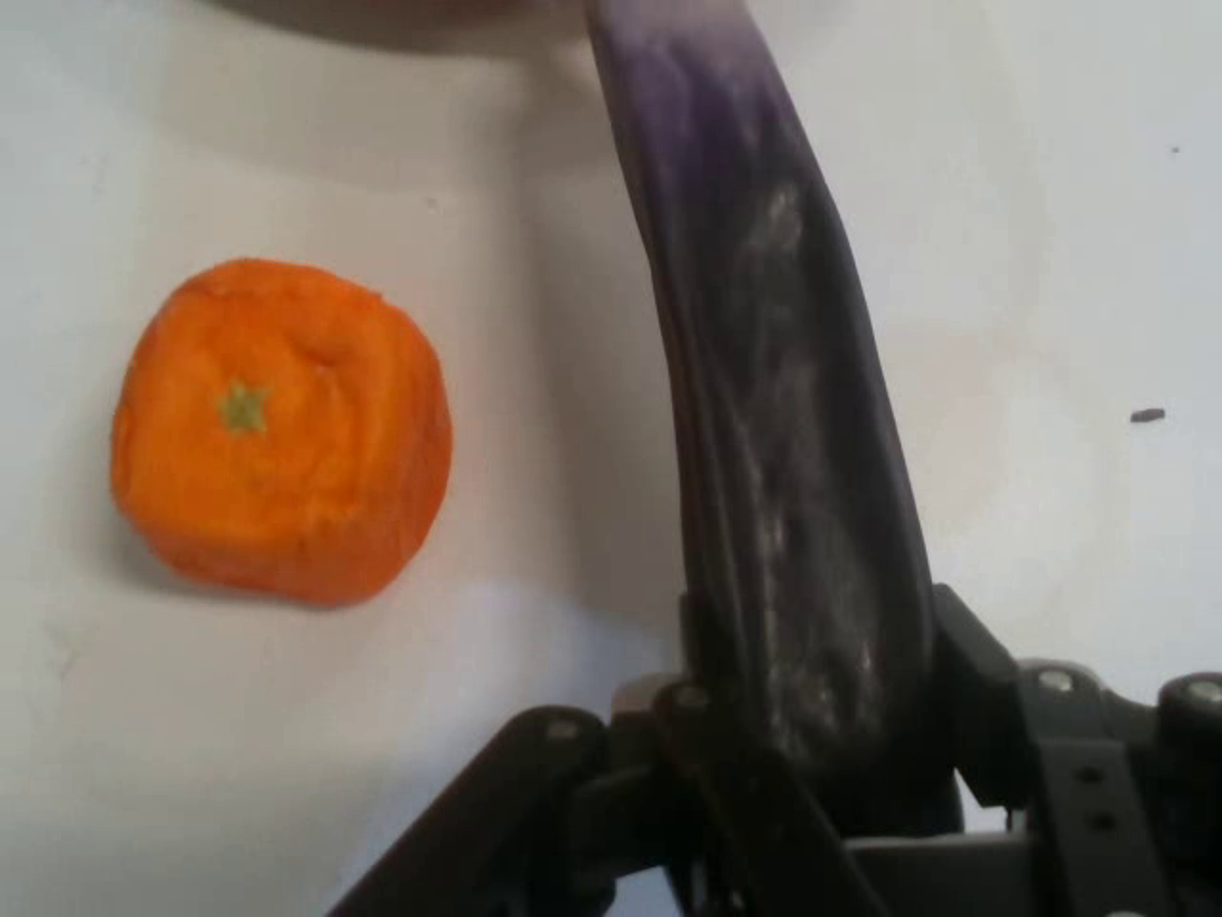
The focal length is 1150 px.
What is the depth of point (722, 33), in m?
0.195
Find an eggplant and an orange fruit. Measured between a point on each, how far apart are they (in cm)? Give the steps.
Eggplant: at (783, 480), depth ~ 16.9 cm
Orange fruit: at (279, 457), depth ~ 19.4 cm
Offset in the image plane ~ 8.1 cm
Depth offset = 19.4 - 16.9 = 2.5 cm
Straight-line distance = sqrt(offset in the image plane**2 + depth offset**2) = sqrt(8.1**2 + 2.5**2) = 8.5 cm
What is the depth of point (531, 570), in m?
0.241
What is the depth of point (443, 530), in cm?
24.1
